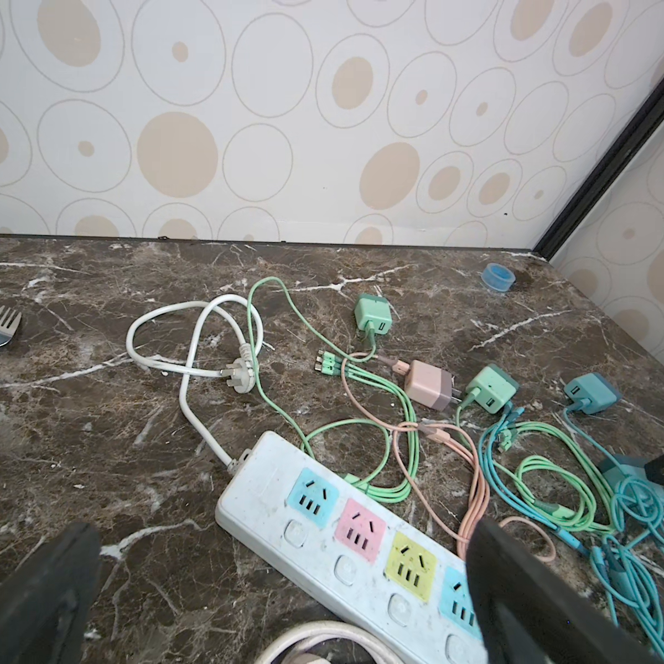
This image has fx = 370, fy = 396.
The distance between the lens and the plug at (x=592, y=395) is 46 cm.
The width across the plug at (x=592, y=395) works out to 5 cm.
